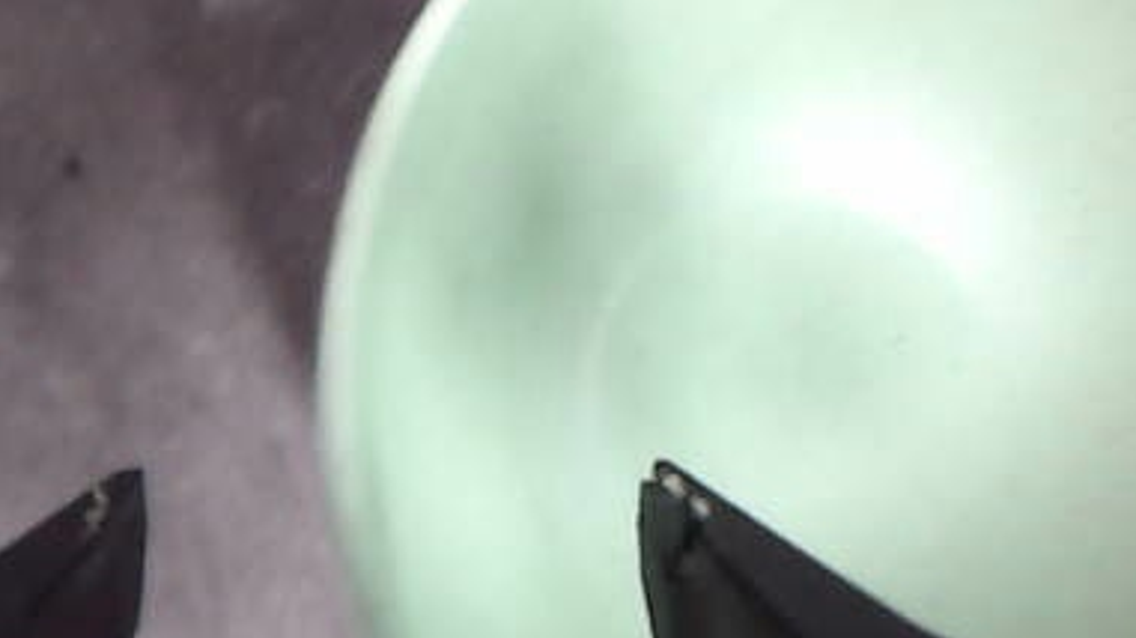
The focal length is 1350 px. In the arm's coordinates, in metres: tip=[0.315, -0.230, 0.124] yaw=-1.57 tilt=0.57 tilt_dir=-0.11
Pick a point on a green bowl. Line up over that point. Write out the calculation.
Green bowl: pixel (845, 153)
Spot straight below the gripper: (390, 512)
Gap right in the picture ≈ 0.079 m
Gap up in the picture ≈ 0.059 m
Picture right, in the arm's axes = (cos(yaw), sin(yaw)) = (cos(-1.57), sin(-1.57)) = (0.001, -1.000)
Picture up, in the arm's axes = (-sin(yaw), cos(yaw)) = (1.000, 0.001)
Move = gap right × picture right + gap up × picture up = 0.079 × (0.001, -1.000) + 0.059 × (1.000, 0.001) = (0.059, -0.079) m
Target = tip + move = (0.315, -0.230) + (0.059, -0.079) = (0.374, -0.309) m
Distance to move = √(0.059² + (-0.079)²) = 0.099 m
Lined up before the move (within 0.02 m)? 0.099 ≥ 0.02, so no
